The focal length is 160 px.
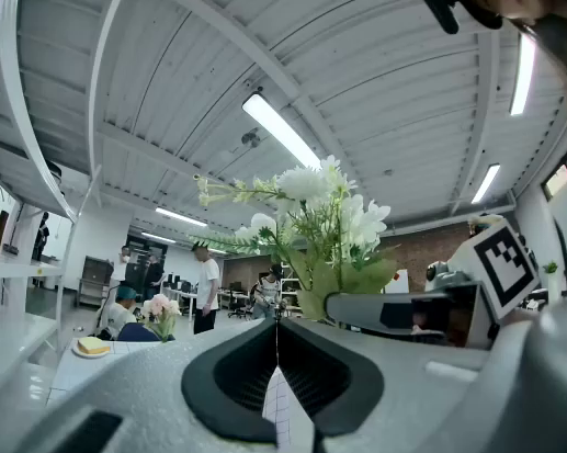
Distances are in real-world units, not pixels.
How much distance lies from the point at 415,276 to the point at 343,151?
3.575m

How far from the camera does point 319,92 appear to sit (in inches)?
56.07

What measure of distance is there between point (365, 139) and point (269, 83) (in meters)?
1.349

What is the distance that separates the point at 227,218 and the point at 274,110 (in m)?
3.439

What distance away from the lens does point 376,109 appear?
4.937ft

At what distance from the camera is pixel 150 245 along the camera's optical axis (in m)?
4.201

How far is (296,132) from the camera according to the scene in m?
1.535

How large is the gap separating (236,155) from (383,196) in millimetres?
2838

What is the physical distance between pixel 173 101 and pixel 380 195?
3627 millimetres

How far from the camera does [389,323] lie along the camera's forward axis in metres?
0.108

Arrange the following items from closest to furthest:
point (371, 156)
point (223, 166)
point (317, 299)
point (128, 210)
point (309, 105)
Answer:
point (317, 299) → point (309, 105) → point (371, 156) → point (223, 166) → point (128, 210)

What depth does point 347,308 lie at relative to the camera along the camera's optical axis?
0.439ft

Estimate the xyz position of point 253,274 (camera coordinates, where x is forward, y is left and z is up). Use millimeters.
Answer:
(4588, 851, -1391)

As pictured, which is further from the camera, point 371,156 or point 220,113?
point 371,156

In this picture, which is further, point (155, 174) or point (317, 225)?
point (155, 174)

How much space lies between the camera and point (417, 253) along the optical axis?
3571mm

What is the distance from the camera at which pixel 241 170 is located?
8.548 feet

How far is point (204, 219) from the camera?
4398 millimetres

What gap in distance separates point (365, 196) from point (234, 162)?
2442 millimetres

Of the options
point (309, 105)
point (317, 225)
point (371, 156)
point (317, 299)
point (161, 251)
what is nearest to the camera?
point (317, 299)

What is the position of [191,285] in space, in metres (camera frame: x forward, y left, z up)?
(4.436, 2.806, -1.789)

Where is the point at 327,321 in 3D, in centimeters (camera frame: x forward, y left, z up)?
(15.1, -4.6, -9.7)

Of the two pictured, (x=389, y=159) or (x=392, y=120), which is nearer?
(x=392, y=120)
